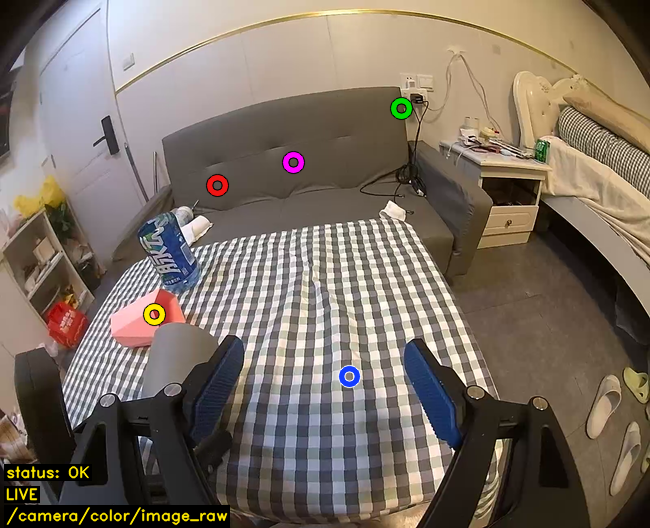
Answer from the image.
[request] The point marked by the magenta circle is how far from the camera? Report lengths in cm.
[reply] 101.4 cm.
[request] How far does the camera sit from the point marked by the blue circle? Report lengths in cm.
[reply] 20.8 cm.
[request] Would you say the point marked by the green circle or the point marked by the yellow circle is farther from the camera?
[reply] The point marked by the green circle.
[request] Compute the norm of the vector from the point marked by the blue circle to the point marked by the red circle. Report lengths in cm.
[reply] 111.9 cm.
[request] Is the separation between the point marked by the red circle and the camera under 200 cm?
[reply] Yes.
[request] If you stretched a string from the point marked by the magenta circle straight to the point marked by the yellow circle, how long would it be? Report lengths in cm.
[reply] 94.7 cm.
